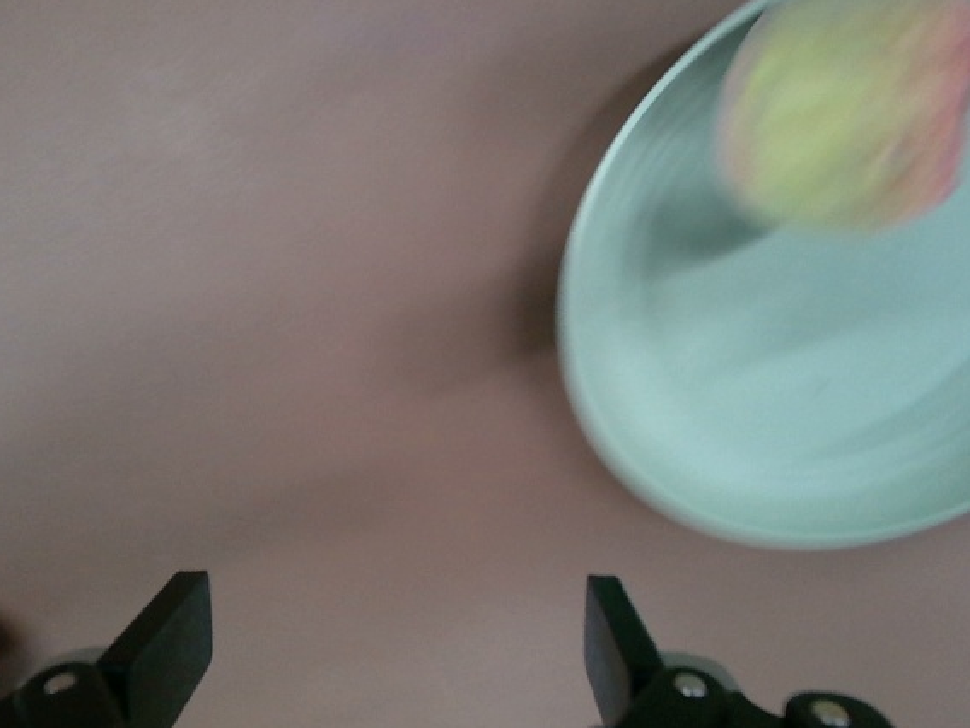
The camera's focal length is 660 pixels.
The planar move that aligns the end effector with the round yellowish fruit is 11.6 cm right and 12.4 cm up.
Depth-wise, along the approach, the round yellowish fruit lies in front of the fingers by 2.3 cm.
